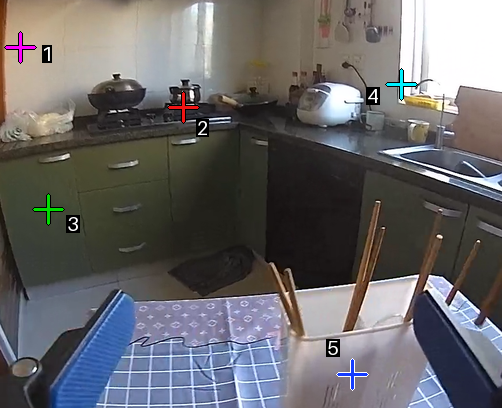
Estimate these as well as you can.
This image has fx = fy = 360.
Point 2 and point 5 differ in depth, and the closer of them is point 5.
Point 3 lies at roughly 1.50 metres from the camera.
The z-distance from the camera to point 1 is 1.57 metres.
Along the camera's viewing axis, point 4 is 1.55 metres out.
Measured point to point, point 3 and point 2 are 0.93 metres apart.
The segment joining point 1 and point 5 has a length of 2.18 metres.
